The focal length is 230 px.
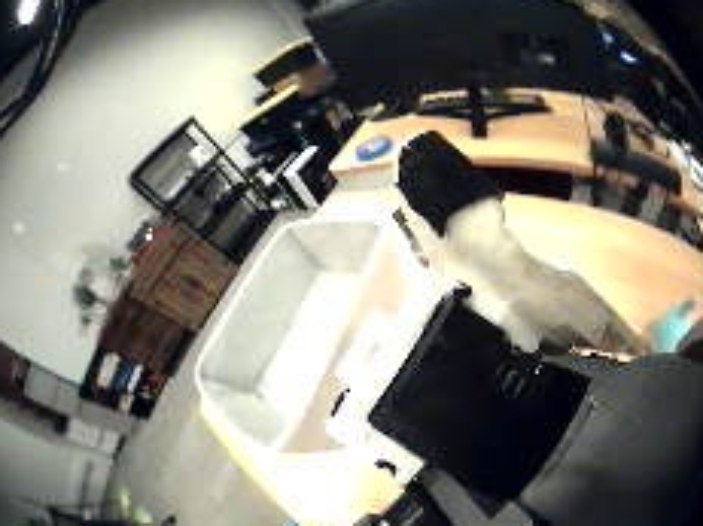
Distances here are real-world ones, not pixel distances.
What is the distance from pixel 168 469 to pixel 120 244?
2118 mm

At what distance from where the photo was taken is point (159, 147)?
160.9cm

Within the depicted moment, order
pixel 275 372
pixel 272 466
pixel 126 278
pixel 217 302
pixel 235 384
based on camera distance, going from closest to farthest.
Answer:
pixel 272 466
pixel 235 384
pixel 275 372
pixel 126 278
pixel 217 302

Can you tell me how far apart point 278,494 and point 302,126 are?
281.6 centimetres

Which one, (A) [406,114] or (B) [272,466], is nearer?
(B) [272,466]

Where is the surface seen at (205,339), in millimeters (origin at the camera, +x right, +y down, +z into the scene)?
(-1414, 716, 1881)

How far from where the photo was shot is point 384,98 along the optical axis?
26.80 inches

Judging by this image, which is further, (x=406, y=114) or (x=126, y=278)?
(x=126, y=278)

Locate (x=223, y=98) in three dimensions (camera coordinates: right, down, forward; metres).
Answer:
(-1.512, -2.143, 2.300)

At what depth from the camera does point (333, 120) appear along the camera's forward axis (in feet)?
9.242

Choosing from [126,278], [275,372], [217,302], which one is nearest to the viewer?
[275,372]

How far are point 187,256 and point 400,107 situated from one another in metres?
2.079

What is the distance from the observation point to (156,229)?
5.542ft

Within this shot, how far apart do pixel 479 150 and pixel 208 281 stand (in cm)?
236.4

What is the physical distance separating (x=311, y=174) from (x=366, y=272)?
2.185 m

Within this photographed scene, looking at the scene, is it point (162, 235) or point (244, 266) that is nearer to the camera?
point (162, 235)

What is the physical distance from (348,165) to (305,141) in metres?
1.986

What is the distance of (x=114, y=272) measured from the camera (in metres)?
1.442

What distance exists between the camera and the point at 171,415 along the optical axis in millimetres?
1426

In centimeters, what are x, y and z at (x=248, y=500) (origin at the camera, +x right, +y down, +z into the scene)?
(-56.7, 137.2, 80.6)

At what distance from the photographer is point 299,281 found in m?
0.503

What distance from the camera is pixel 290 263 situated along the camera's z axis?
0.479 m

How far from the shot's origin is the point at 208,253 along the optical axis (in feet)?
6.658
